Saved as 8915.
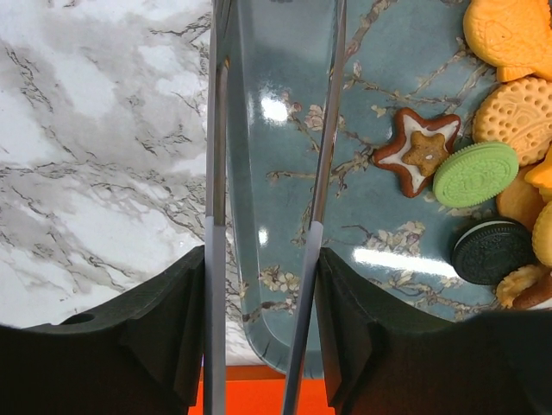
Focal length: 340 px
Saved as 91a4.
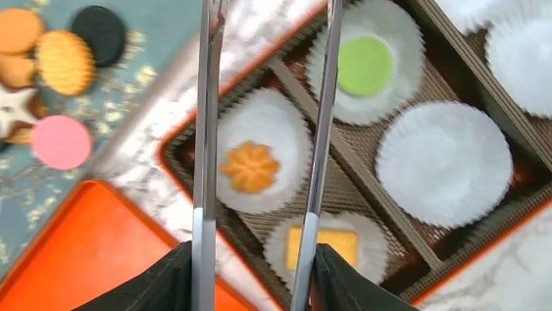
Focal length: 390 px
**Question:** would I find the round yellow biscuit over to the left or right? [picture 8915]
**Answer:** right

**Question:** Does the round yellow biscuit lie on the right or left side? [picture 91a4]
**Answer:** left

